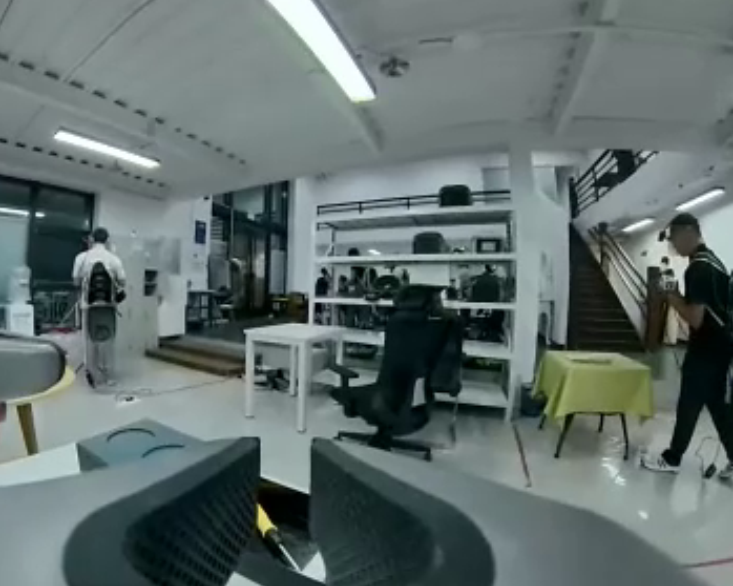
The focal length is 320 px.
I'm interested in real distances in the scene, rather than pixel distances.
The distance of the spot at pixel (85, 215) from the spot at pixel (473, 261) is about 5.5 m.
The spot at pixel (85, 215) has a depth from the camera of 3.7 m.
From the lens, the spot at pixel (549, 133) is about 3.1 m away.
Between the spot at pixel (473, 261) and the spot at pixel (332, 148), the greater distance from the camera belongs to the spot at pixel (332, 148).
Comparing how far the spot at pixel (51, 307) and the spot at pixel (131, 114) are from the camera, the farther is the spot at pixel (51, 307).
The distance separating the spot at pixel (47, 99) and the spot at pixel (332, 148) is roughly 3.2 m.
